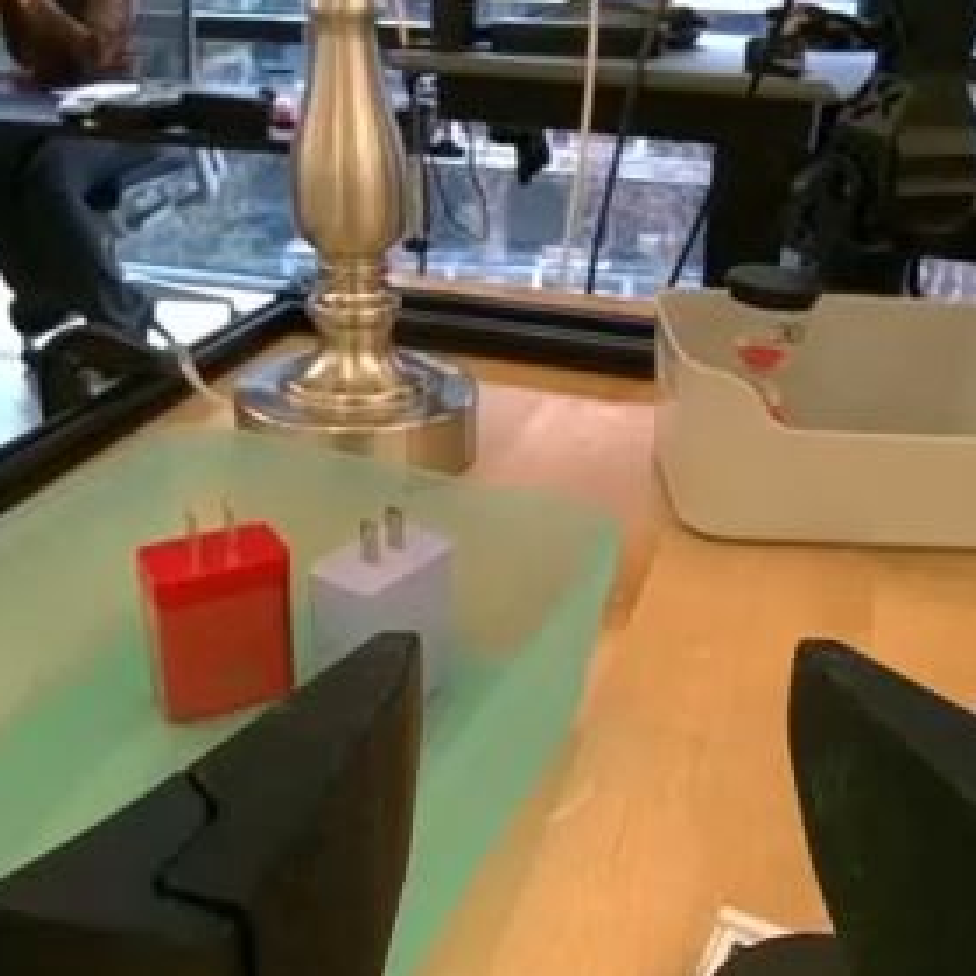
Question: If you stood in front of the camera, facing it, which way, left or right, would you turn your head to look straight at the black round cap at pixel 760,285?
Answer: left

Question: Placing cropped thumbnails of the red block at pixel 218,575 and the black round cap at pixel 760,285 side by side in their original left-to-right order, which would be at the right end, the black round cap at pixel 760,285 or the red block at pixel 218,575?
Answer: the black round cap

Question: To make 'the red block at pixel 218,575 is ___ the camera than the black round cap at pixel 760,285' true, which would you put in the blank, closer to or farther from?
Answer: closer to

